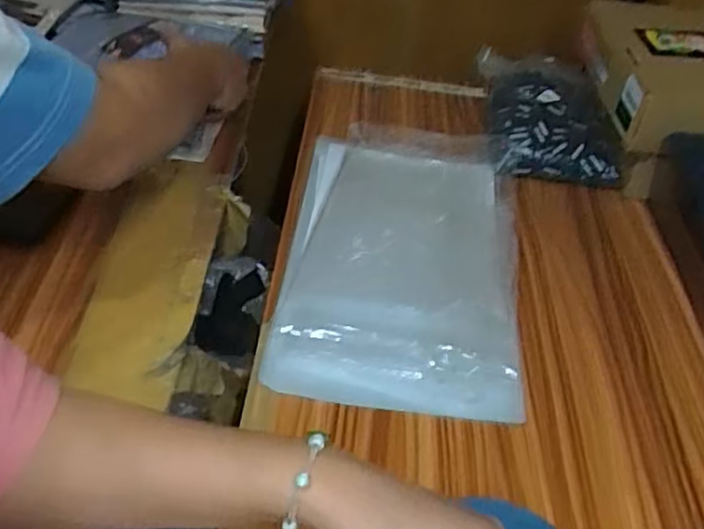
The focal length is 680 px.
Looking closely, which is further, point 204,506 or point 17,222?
point 17,222

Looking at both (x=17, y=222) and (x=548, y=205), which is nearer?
(x=17, y=222)

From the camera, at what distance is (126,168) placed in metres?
0.55

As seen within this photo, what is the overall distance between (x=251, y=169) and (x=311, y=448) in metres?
0.87

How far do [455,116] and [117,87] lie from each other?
609 millimetres

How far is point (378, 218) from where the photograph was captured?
752 mm

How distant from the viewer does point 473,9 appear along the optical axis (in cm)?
149.1

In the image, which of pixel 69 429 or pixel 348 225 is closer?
pixel 69 429

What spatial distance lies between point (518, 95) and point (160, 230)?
51.1 cm

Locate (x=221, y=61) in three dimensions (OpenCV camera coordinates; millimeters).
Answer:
(-160, -248, 837)

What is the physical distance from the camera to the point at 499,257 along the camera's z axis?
2.346 feet

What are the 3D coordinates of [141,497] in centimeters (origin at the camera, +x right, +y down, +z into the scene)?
(-10.3, 11.4, 33.5)

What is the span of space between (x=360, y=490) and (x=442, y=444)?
27.5cm

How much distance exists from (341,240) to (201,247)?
14.6 centimetres

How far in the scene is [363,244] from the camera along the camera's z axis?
2.352 feet

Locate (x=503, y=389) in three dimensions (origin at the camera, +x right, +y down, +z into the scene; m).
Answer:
(0.132, 0.109, 0.597)

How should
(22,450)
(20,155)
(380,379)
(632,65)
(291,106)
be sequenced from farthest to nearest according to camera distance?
1. (291,106)
2. (632,65)
3. (380,379)
4. (20,155)
5. (22,450)

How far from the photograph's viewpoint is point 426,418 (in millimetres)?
588

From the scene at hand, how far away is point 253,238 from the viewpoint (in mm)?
800

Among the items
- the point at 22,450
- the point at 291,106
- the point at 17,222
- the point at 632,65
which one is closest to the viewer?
the point at 22,450

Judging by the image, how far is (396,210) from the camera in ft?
2.50

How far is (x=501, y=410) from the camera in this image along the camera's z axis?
589 millimetres

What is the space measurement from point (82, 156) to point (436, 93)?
61.5 cm
